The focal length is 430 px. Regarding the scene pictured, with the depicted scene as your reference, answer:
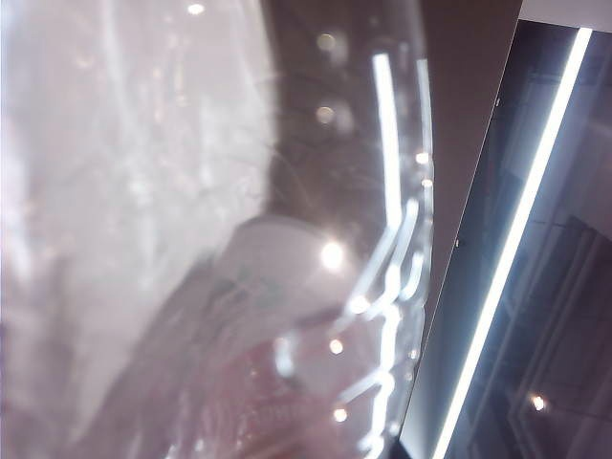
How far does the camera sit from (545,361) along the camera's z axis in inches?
134.16

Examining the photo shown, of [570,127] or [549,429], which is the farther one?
[549,429]

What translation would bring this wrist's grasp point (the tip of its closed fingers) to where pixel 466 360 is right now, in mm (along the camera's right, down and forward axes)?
(1411, 1167, 3864)

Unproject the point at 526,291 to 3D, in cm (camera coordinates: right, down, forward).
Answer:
(170.7, 50.1, 347.2)

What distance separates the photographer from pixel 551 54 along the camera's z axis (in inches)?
122.72

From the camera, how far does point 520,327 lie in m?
3.58

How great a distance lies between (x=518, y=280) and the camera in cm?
353.4

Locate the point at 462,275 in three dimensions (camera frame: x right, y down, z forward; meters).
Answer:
(1.402, 0.444, 4.052)

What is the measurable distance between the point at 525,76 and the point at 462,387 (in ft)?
8.91

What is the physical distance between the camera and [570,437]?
3.30 m

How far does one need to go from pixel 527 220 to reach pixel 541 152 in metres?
0.54

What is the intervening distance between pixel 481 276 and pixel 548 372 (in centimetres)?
89.4

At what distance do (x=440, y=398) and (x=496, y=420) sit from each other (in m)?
0.51

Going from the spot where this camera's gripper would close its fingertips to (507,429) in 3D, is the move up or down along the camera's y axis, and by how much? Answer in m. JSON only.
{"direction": "down", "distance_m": 1.750}

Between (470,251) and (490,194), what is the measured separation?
54.0cm

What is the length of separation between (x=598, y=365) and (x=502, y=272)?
0.94 m

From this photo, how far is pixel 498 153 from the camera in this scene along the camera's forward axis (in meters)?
3.70

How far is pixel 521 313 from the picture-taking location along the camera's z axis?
139.79 inches

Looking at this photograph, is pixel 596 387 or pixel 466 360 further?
pixel 466 360

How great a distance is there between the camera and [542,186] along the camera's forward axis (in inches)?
125.87

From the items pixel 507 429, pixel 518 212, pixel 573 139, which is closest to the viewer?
pixel 573 139

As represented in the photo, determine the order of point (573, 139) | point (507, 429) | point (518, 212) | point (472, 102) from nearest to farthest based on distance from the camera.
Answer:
point (472, 102)
point (573, 139)
point (518, 212)
point (507, 429)

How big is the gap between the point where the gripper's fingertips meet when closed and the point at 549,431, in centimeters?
418.2

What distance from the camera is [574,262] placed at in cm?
306.0

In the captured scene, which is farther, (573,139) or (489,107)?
(573,139)

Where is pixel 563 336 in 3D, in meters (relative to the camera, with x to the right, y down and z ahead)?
(1.860, 0.797, 3.223)
